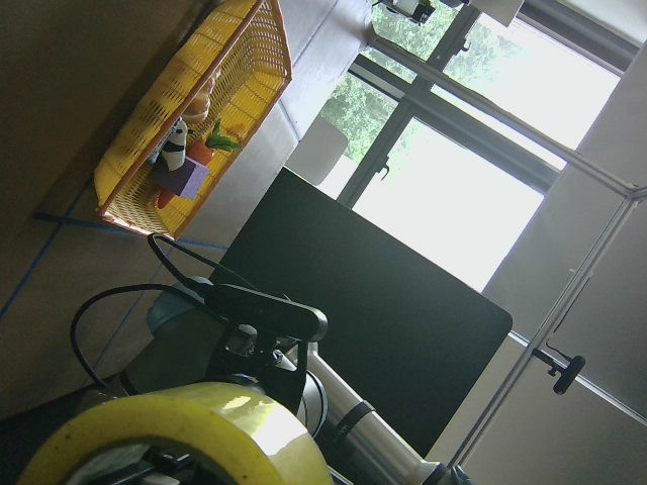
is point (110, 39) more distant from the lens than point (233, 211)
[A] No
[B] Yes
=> A
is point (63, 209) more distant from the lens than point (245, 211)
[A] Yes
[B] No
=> B
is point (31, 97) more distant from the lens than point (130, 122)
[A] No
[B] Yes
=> A
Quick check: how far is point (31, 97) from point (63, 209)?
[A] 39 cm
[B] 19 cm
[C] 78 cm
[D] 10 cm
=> B
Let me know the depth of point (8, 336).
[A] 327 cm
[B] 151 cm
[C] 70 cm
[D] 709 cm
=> C
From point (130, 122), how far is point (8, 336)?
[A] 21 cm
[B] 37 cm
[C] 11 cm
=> B
